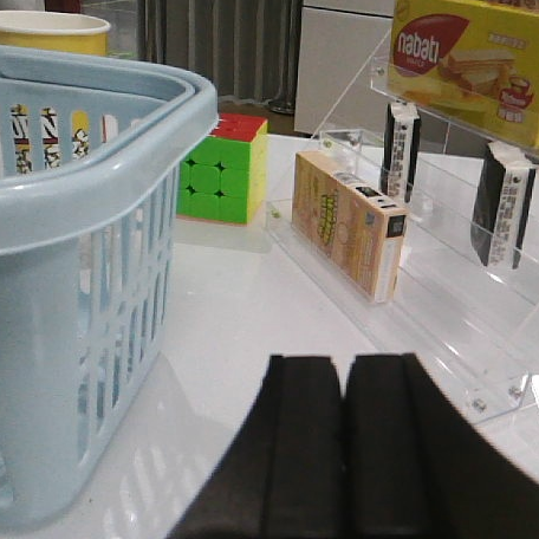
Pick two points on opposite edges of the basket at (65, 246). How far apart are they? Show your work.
Actual span ≈ 23.9 cm
Edges: (88, 57), (88, 476)
Apparent span = 476 − 57 = 419 px
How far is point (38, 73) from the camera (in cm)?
35.9
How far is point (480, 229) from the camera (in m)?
0.401
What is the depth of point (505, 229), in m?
0.393
